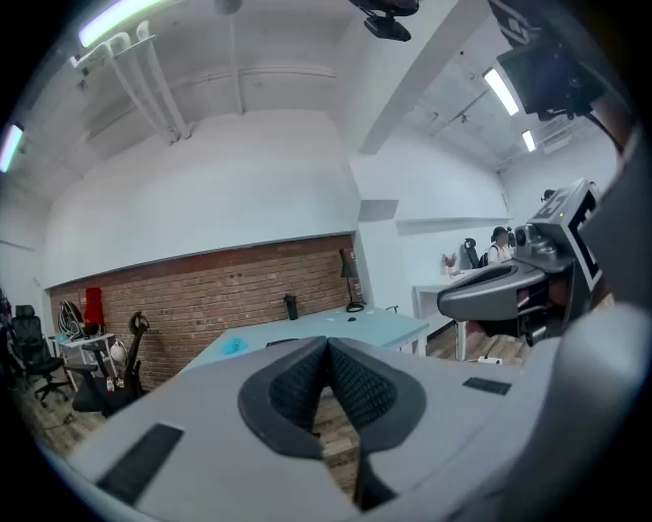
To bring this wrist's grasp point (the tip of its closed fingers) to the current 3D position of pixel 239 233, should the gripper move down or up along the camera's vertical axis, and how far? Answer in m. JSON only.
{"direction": "up", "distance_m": 0.247}

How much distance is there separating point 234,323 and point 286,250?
770 mm

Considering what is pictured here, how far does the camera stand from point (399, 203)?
1.595 m

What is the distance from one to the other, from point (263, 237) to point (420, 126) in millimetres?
3222

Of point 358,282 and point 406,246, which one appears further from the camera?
point 406,246

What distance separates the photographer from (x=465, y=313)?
0.132 meters

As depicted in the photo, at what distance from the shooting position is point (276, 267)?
127.6 centimetres

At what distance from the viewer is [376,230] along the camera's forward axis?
4.483 feet

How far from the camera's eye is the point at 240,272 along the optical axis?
119.0cm

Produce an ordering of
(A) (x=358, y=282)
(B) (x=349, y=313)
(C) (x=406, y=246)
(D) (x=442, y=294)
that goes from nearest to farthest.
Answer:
(D) (x=442, y=294) < (B) (x=349, y=313) < (A) (x=358, y=282) < (C) (x=406, y=246)

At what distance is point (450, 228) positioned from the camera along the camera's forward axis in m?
1.997

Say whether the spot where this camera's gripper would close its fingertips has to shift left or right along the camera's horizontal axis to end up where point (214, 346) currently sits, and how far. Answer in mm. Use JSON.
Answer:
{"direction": "left", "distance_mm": 673}

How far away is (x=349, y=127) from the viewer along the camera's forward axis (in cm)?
130.9

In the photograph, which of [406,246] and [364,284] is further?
[406,246]

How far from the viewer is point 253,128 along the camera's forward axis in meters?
1.281

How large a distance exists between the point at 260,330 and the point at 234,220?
86.9cm

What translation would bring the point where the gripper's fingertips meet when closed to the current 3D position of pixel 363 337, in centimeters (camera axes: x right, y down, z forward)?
(16.1, 31.4, 54.1)

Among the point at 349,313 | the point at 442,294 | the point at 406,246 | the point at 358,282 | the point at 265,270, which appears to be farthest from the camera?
the point at 406,246

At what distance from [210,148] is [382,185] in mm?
1755

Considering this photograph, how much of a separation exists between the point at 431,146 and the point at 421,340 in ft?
10.606

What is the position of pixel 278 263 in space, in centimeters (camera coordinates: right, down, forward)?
(-41.2, 4.4, 128.5)

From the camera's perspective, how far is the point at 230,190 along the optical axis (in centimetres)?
113.4

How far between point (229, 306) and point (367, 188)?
153.1 centimetres

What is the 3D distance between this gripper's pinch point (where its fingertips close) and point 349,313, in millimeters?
1059

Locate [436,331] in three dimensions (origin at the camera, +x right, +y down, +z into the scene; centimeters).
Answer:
(158.4, 105.9, 181.0)

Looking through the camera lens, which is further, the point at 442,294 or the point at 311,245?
the point at 311,245

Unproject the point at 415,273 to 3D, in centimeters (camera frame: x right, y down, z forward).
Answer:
(104.7, 18.1, 166.3)
